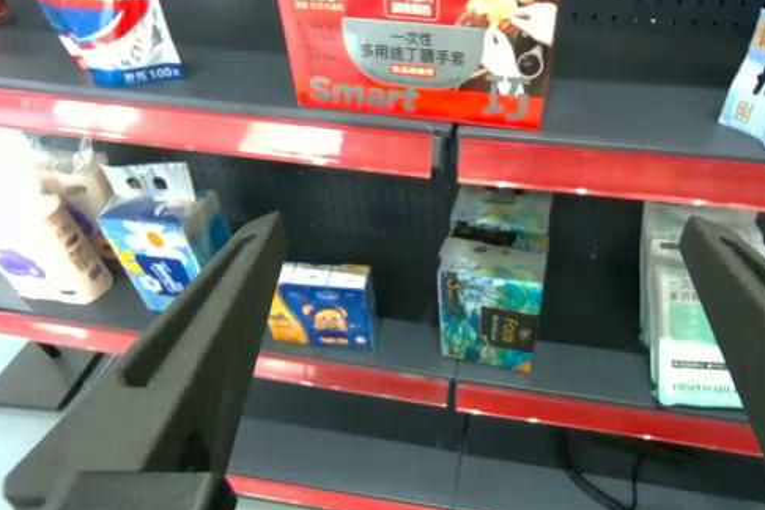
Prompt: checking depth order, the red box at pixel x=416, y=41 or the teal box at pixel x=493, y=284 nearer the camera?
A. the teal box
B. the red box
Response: B. the red box

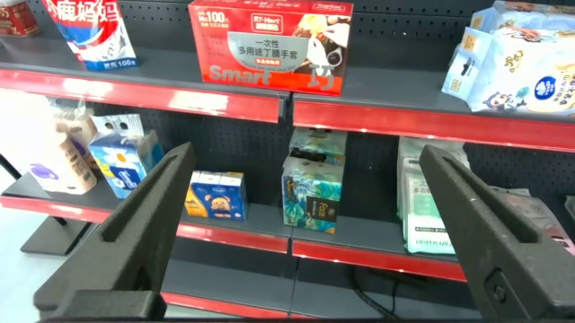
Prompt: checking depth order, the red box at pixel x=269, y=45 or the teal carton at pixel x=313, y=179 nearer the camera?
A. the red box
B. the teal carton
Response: A. the red box

